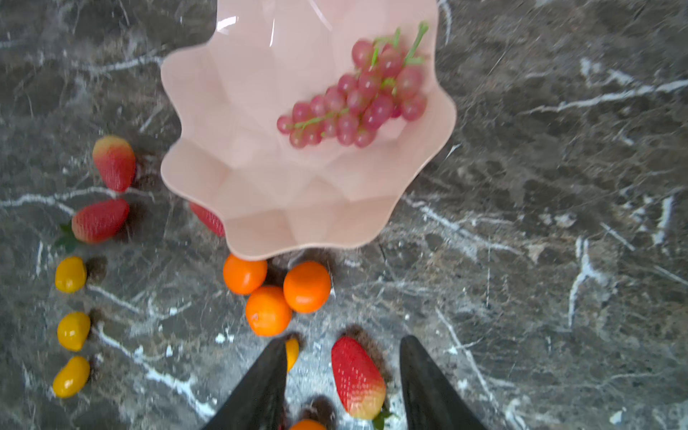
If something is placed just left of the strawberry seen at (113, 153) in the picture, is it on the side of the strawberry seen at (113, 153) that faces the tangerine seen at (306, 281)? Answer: No
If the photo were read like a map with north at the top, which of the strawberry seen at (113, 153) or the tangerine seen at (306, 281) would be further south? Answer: The tangerine
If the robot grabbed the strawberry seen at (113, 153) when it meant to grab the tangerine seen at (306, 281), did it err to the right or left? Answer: Left
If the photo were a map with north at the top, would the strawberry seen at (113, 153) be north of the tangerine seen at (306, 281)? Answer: Yes
